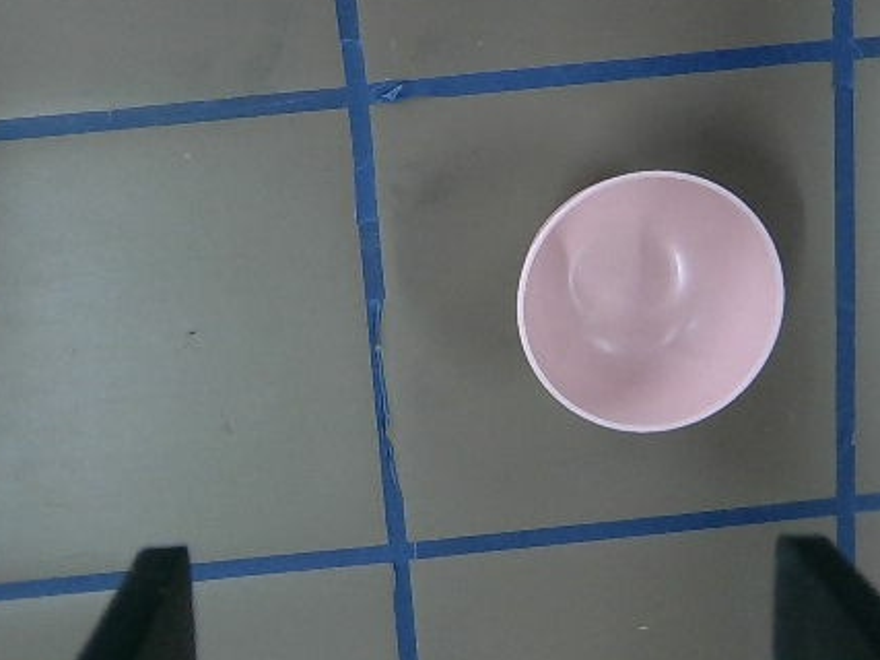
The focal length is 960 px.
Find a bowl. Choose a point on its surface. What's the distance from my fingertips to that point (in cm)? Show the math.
Where the fingertips would meet: pixel (477, 564), depth ≈ 16.0 cm
Bowl: pixel (652, 293), depth ≈ 47.5 cm
Ahead = object depth − fingertip depth = 47.5 − 16.0 = 31.5 cm
Right of the fingertips ≈ 11.1 cm
Down from the fingertips ≈ -2.1 cm
Total distance = √(ahead² + right² + down²) = √(31.5² + 11.1² + (-2.1)²) = 33.5 cm
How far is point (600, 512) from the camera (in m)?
0.50
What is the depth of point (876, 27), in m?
0.46
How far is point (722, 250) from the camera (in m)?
0.45
